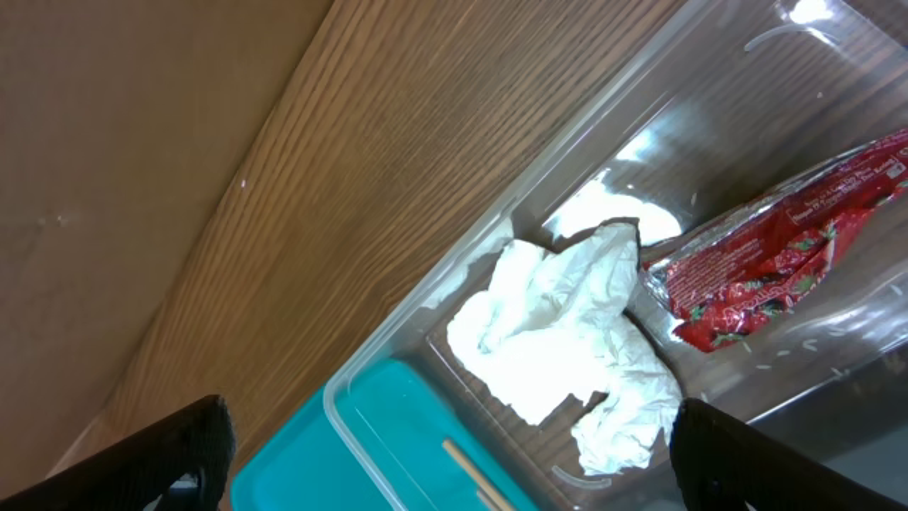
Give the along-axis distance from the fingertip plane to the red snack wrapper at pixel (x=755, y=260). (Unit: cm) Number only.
12.0
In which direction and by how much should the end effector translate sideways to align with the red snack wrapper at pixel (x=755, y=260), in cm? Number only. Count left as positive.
-14.1
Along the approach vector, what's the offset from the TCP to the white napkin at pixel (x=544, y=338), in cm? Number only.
14.5
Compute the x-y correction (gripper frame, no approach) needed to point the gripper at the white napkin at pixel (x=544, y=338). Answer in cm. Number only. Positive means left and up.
(-5.2, -8.0)
